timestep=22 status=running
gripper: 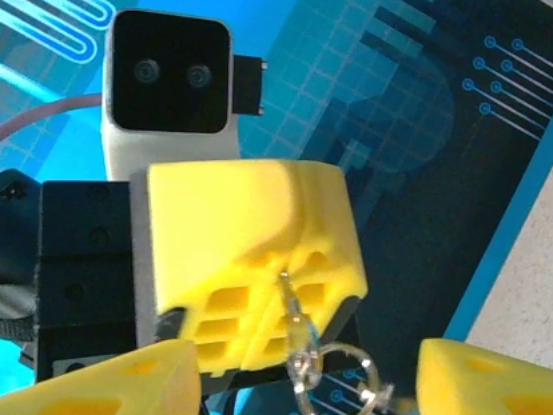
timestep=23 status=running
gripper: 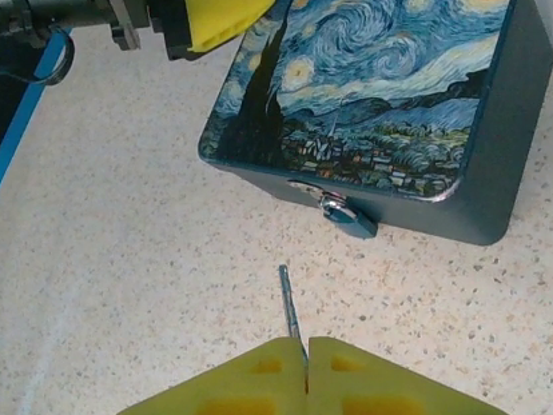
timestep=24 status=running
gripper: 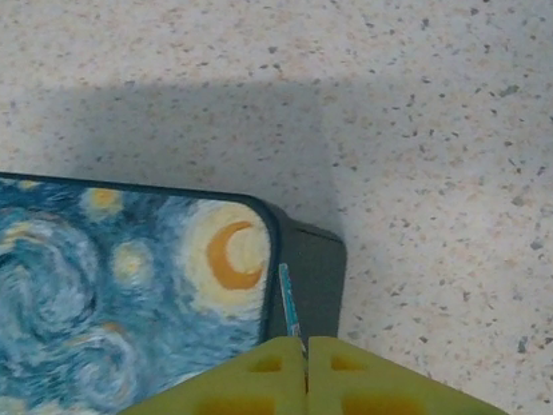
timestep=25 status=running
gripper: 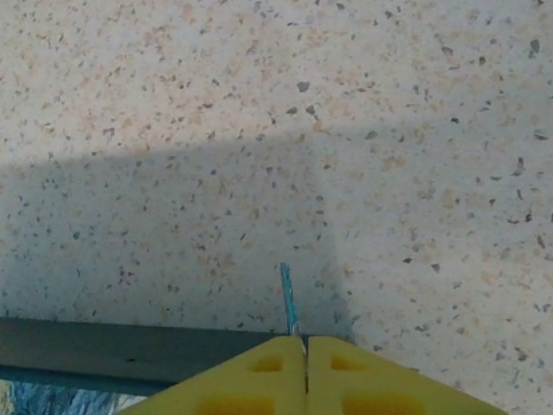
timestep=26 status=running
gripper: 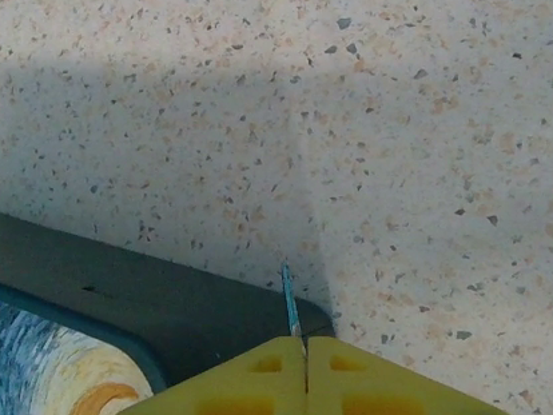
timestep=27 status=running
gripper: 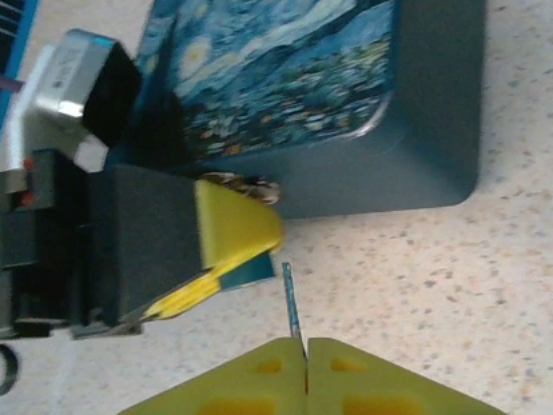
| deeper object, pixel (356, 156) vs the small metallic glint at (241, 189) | the small metallic glint at (241, 189) |
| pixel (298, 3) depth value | 202 mm |
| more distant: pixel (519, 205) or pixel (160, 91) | pixel (160, 91) |
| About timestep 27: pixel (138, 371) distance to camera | 364 mm |
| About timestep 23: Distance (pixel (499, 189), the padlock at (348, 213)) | 84 mm |
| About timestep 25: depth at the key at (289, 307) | 168 mm |
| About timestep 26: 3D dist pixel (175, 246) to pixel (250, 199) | 32 mm |
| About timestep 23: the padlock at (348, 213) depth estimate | 295 mm |
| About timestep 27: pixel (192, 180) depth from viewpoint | 204 mm |
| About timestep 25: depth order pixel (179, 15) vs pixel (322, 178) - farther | pixel (179, 15) |
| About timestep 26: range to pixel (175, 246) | 180 mm |
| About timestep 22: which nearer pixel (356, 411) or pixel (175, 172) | pixel (175, 172) |
